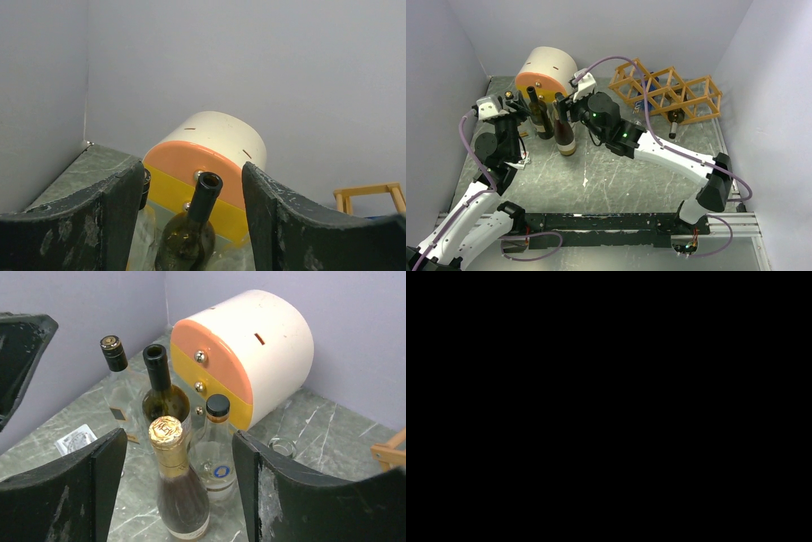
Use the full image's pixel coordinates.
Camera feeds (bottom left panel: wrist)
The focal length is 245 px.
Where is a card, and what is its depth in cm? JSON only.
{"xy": [76, 439], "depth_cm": 56.3}
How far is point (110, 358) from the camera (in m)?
0.345
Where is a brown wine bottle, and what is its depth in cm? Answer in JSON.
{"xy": [181, 491], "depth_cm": 25.9}
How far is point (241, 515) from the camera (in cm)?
44.9
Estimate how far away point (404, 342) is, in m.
0.424
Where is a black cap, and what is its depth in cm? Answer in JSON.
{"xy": [218, 405], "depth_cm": 29.0}
